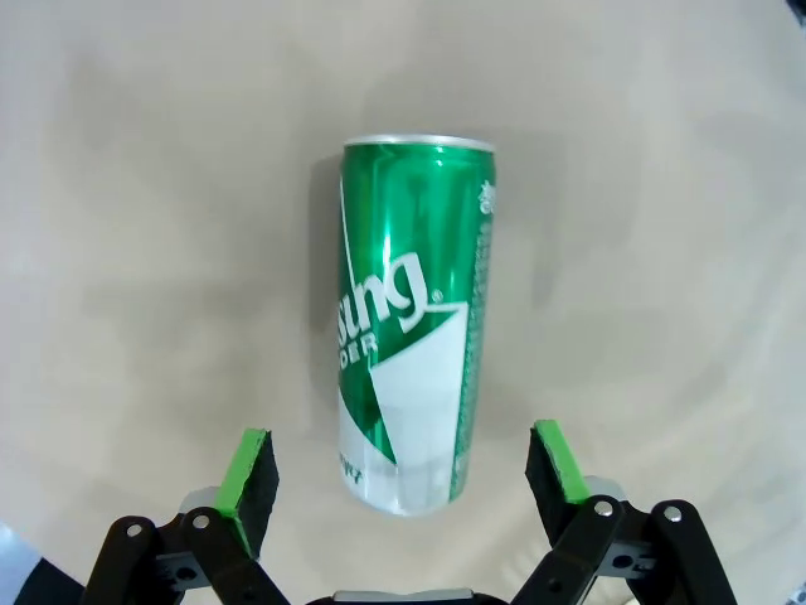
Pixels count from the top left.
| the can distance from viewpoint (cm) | 14 |
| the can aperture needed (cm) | 5 |
